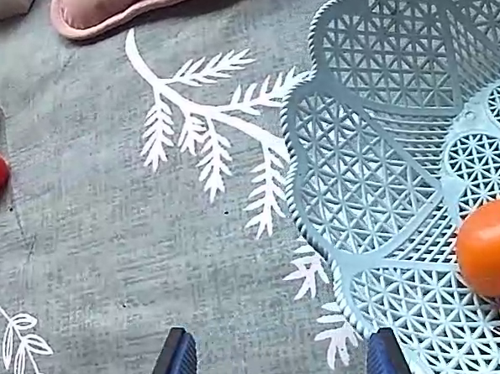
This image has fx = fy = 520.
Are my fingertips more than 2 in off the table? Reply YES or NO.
YES

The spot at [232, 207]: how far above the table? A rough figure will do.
0 in

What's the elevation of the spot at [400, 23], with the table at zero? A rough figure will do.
1 in

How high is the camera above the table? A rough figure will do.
8 in

